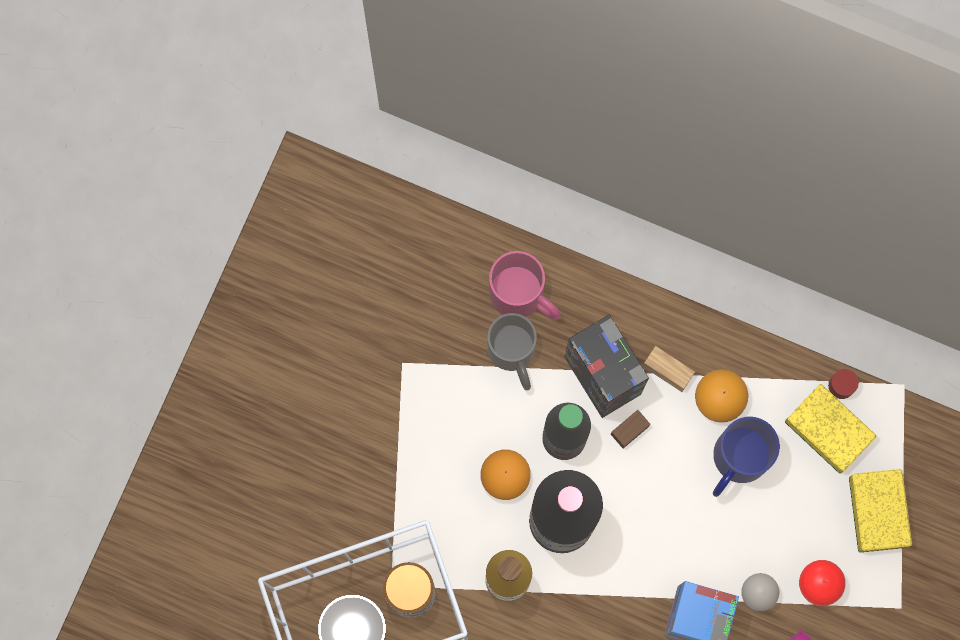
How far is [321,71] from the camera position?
422.8 centimetres

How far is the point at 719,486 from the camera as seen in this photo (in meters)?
3.190

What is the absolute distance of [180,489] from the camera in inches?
128.79

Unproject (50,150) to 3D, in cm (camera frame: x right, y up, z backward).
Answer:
(-74.7, 29.5, -420.4)

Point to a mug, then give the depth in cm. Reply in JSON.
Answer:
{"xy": [512, 344], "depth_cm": 330.1}

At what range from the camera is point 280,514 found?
128.57 inches

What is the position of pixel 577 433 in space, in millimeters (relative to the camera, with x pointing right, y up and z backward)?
(126, -146, -3113)

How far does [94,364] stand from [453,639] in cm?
131.7

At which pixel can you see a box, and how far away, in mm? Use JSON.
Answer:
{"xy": [605, 366], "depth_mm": 3138}

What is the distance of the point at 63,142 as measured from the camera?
165.60 inches

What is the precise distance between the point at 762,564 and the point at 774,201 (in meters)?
0.688

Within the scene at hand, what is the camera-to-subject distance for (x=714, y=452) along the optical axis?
3.265 metres

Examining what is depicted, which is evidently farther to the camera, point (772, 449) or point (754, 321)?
point (754, 321)

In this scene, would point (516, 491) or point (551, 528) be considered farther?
point (516, 491)

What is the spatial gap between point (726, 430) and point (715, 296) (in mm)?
1000

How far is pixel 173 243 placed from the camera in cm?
417.6

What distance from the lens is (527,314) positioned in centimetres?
330.1

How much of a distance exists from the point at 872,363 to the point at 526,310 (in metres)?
1.073

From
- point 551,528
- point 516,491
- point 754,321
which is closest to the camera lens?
point 551,528
